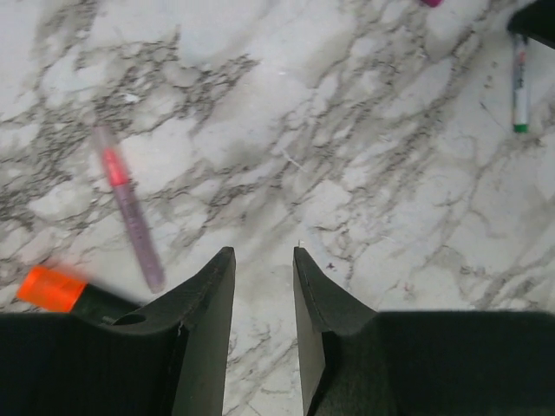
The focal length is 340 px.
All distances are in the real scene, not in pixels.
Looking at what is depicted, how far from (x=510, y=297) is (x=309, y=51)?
307 millimetres

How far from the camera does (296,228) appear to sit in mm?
272

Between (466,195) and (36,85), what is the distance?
343 millimetres

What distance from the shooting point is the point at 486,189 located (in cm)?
31.1

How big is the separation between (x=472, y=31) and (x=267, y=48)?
0.177 metres

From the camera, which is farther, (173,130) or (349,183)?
(349,183)

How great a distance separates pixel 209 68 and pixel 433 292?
0.889 ft

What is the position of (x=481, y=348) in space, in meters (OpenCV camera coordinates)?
(0.020, 0.013, 0.033)

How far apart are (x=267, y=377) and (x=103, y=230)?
0.581 feet

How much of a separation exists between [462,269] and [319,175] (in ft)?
0.560

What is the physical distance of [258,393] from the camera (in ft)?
0.941

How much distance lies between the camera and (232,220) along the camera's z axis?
25.8cm

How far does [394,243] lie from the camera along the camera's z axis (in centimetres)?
29.6

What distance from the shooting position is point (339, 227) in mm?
281

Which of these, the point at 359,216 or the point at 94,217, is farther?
the point at 359,216

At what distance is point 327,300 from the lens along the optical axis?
0.087 m

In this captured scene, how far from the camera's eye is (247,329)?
0.903 feet

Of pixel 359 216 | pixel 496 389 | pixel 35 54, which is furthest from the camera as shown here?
pixel 359 216

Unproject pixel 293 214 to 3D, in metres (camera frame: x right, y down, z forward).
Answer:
(0.010, 0.002, 0.269)

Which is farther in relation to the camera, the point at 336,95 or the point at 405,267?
the point at 405,267

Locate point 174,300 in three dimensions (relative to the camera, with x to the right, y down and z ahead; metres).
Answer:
(-0.029, 0.024, 0.092)

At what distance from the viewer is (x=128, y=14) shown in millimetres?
220

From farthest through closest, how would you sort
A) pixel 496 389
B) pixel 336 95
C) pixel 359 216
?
1. pixel 359 216
2. pixel 336 95
3. pixel 496 389
